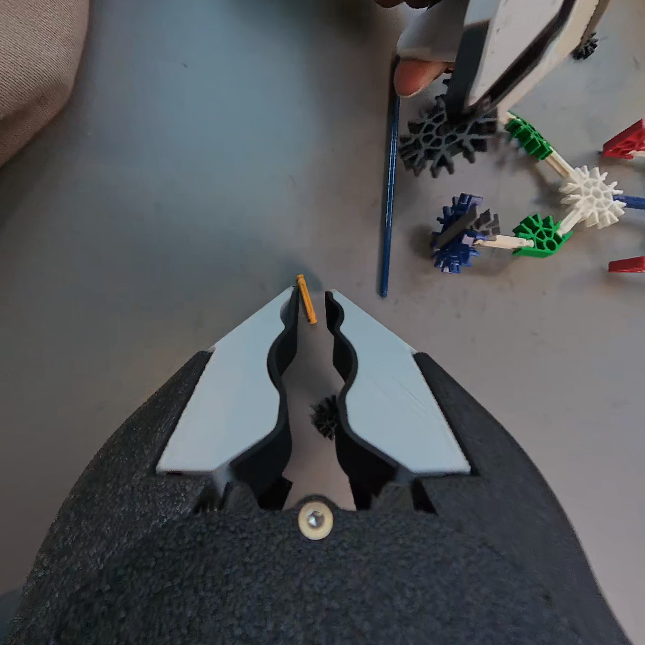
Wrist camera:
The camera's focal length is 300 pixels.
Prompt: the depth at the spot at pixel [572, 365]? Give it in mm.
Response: The camera is 186 mm from the spot at pixel [572, 365].

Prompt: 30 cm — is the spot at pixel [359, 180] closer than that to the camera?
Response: Yes.

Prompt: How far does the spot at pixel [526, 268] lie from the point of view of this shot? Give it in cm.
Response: Maybe 18.4 cm.

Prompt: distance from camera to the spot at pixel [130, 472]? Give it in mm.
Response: Estimated at 61 mm.

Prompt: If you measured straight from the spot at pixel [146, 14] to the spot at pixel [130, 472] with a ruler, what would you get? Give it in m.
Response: I'd say 0.210 m.

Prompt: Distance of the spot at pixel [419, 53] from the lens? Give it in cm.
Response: Roughly 11.1 cm.

